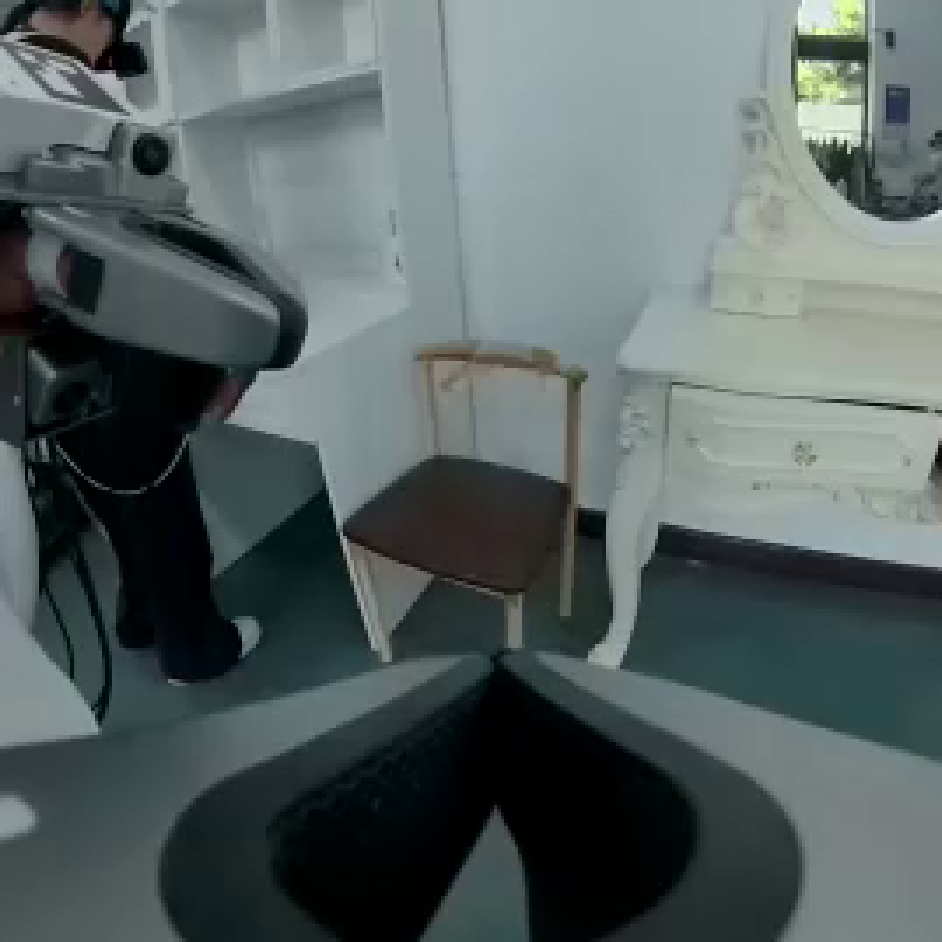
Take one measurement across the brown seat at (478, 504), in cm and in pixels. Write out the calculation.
Physical span ≈ 45.4 cm
Opposite edges: (374, 499), (577, 509)
Span in pixels = √((577 - 374)² + (509 - 499)²) = 203 px
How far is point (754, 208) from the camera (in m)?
1.02
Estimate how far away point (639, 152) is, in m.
1.13
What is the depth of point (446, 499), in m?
1.16
